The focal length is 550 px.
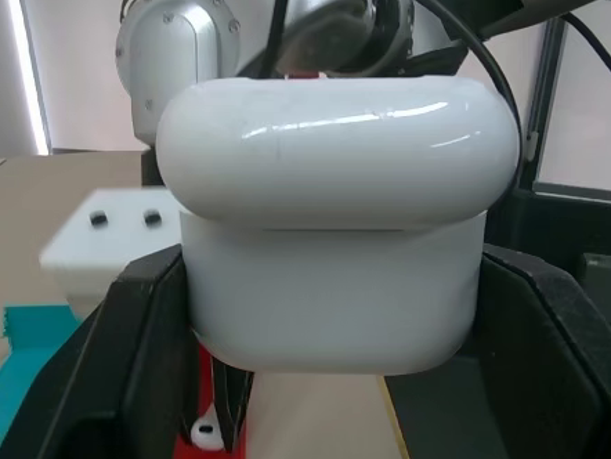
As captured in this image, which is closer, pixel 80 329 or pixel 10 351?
pixel 80 329

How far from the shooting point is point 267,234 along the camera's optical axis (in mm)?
84

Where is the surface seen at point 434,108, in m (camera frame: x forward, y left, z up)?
(0.073, -0.017, 0.016)

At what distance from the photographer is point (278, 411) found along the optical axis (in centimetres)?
28.1

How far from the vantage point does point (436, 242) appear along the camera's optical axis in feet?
0.271

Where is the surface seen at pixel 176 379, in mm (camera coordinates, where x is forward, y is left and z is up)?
(83, 20, -23)

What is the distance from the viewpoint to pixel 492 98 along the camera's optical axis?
78 mm

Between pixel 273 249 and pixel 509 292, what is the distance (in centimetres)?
3.6

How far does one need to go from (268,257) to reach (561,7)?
29.3 cm

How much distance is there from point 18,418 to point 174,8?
0.714 feet

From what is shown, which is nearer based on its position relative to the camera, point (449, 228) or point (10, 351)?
point (449, 228)

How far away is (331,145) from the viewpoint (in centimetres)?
7.2

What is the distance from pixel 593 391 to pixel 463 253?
0.028m

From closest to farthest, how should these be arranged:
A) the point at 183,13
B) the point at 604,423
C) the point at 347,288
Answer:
1. the point at 604,423
2. the point at 347,288
3. the point at 183,13

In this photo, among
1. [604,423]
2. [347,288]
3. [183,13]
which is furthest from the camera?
[183,13]

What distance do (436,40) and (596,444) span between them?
29.2cm

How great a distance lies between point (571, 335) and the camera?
0.068 meters

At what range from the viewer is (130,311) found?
0.235 feet

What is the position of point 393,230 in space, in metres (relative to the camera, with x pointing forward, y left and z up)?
(0.083, -0.013, 0.000)

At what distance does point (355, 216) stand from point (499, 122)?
23 mm

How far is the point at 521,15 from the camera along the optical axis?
0.313 m

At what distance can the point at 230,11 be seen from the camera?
0.242 metres
